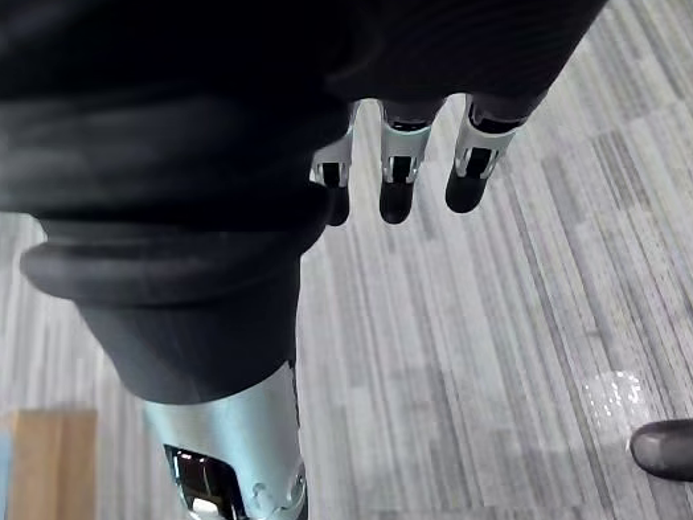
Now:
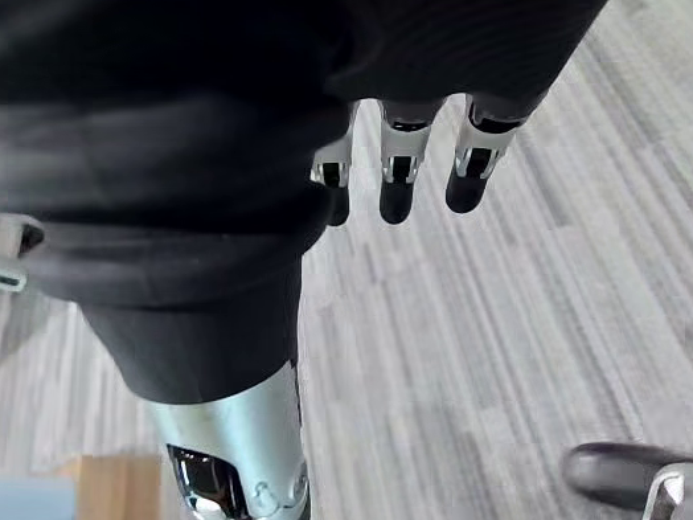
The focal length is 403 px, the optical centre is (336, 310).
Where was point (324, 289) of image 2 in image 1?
hidden
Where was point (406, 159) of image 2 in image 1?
on the gripper
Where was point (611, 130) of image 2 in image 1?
hidden
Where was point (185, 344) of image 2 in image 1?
on the gripper
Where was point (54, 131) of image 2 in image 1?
on the gripper
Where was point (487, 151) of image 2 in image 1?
on the gripper
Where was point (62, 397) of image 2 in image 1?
[8, 350]
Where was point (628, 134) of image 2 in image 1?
hidden
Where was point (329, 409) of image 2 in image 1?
hidden
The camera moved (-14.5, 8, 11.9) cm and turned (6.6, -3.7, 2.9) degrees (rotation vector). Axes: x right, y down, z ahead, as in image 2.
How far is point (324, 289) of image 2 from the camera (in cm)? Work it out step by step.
Same point in image 1: hidden, so can't triangulate
Depth by eye ≈ 84.6 cm
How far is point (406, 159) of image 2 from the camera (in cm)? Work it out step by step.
Same point in image 1: it moves with the camera, so can't triangulate
Depth by eye ≈ 15.8 cm
